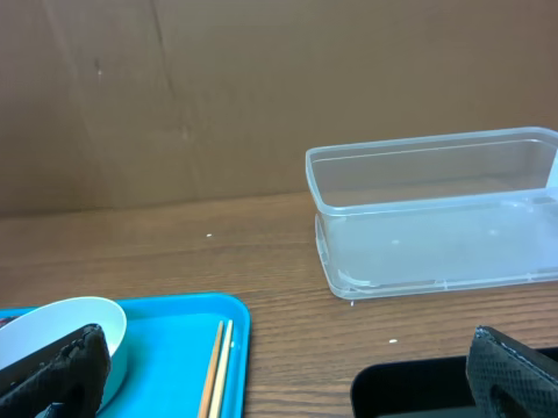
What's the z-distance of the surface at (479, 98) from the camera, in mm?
567
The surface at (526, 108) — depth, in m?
0.572
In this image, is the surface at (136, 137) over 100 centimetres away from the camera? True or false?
false
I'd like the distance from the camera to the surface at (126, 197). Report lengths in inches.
25.7
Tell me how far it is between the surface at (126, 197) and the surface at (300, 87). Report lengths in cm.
34.9
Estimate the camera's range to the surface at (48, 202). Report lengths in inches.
26.1
